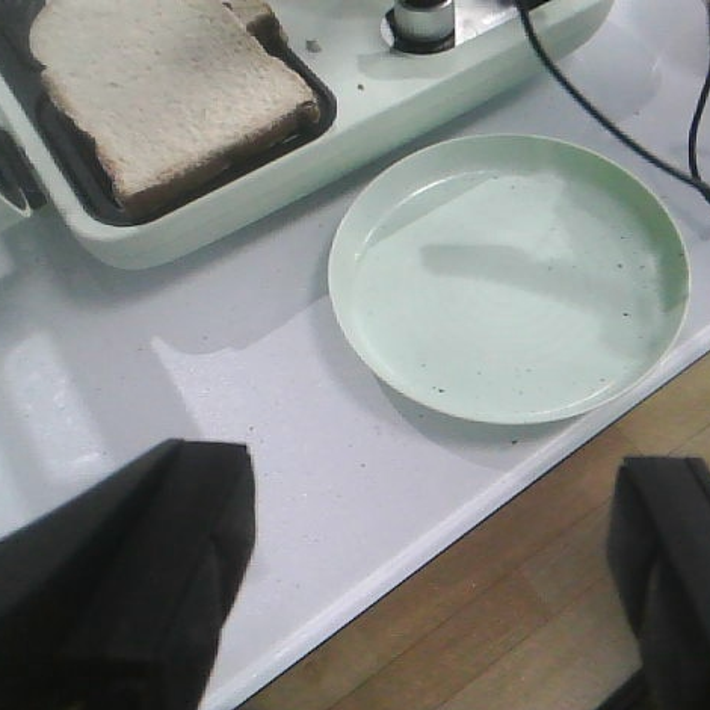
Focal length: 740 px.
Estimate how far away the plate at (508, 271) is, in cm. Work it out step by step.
Physical size ≈ 18.3 cm
Edge pixels: (330, 279), (688, 279)
Size in the image = 688 - 330 = 358 px
Distance = focal length · physical size / size in the image = 740 · 18.3 / 358 = 37.8 cm
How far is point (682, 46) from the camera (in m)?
0.501
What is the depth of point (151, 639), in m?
0.074
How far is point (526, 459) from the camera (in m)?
0.346
